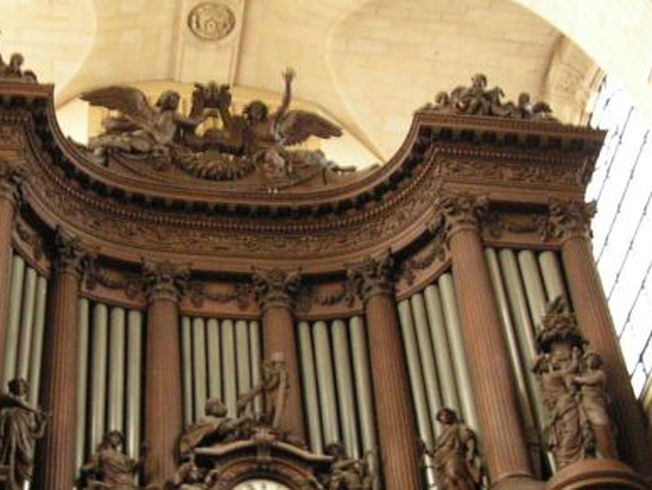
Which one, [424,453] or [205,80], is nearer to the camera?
[424,453]

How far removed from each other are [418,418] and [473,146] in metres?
3.18

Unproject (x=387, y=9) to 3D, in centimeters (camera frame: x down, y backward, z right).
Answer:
(-284, -2135, 74)

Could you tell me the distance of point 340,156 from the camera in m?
21.8

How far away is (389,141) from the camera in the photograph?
71.9 feet

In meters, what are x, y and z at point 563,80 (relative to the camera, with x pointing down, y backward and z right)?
(-2.00, -21.67, 2.89)

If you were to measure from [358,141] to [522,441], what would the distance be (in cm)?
882

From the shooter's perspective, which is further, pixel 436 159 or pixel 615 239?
pixel 615 239

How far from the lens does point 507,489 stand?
13.1 m

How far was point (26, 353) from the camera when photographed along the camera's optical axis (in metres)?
14.5

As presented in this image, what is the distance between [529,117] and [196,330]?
3.94 m

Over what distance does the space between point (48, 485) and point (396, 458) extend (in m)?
2.91

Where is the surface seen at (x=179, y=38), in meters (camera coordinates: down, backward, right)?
(-2.57, -21.83, -1.82)

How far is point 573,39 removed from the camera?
18998 mm

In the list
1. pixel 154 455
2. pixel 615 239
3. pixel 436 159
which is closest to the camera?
pixel 154 455

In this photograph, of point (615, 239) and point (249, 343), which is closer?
point (249, 343)

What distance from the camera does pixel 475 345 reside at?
48.4 feet

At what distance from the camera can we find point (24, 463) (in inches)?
520

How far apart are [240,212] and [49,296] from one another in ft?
8.14

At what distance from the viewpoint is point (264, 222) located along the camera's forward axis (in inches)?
677

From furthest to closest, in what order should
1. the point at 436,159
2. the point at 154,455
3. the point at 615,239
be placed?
the point at 615,239 > the point at 436,159 > the point at 154,455

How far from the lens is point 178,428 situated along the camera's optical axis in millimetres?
14502

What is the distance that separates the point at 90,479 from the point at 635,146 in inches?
343
